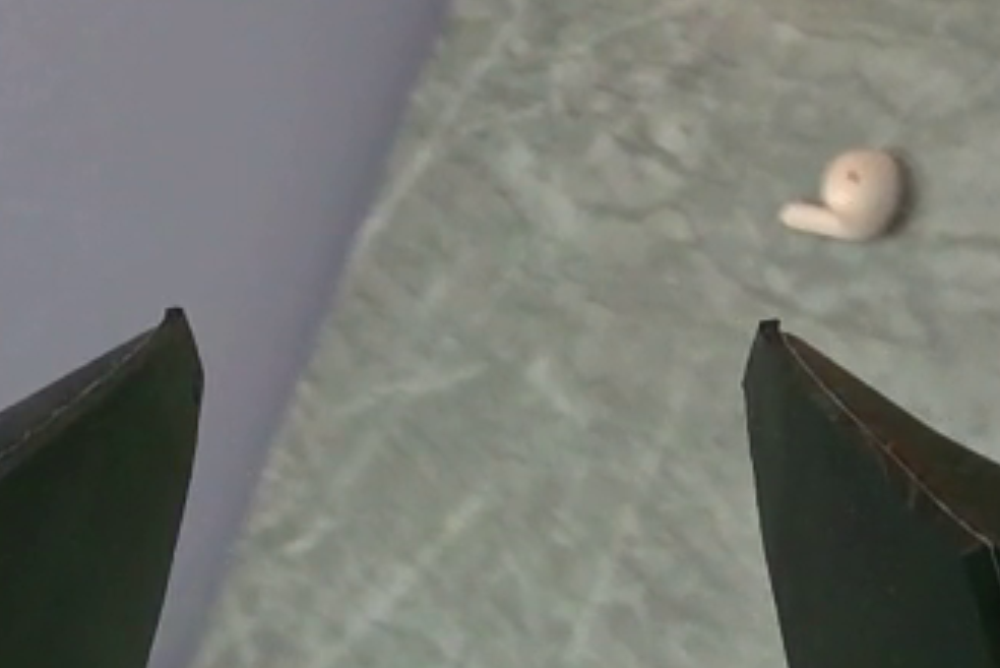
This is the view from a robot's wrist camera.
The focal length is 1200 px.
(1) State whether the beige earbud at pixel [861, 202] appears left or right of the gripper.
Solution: Right
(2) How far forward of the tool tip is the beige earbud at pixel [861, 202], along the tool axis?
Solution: 0.076 metres
